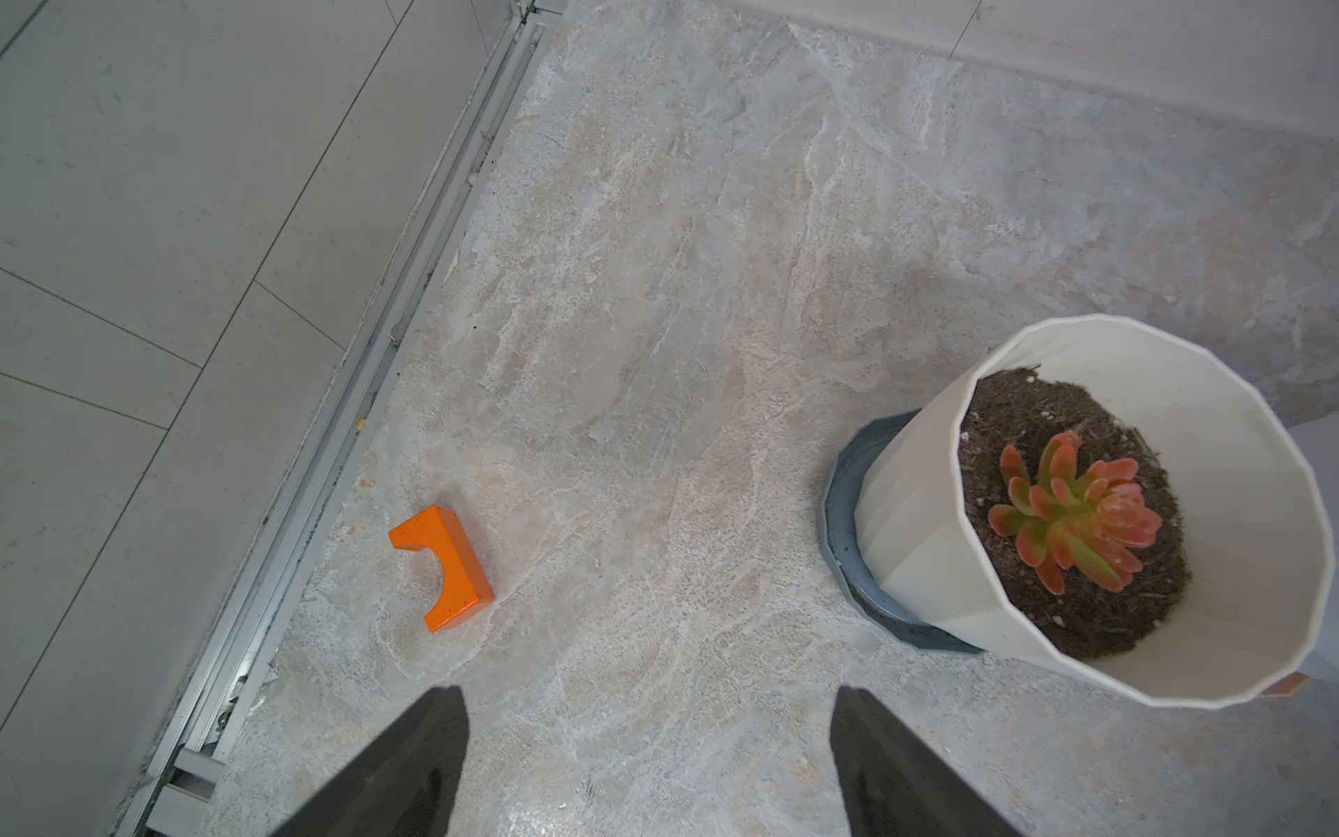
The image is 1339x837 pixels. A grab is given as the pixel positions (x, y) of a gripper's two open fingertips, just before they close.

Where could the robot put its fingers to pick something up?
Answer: [[426, 499], [492, 632]]

